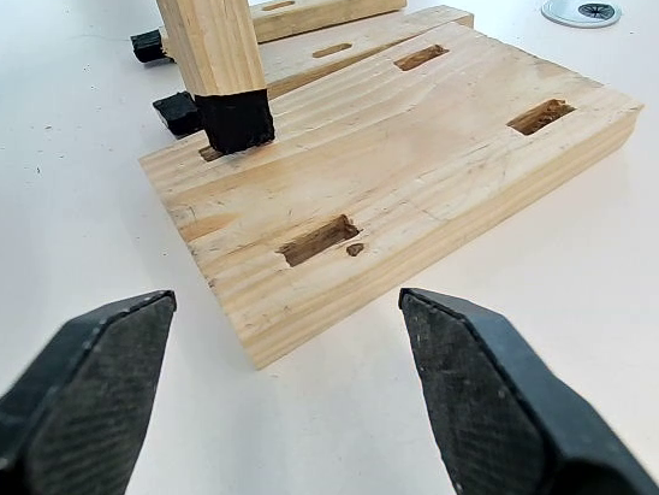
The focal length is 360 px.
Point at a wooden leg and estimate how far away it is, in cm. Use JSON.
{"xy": [208, 23], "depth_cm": 15.4}
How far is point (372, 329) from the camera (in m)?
0.158
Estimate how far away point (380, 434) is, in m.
0.136
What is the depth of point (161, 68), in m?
0.319
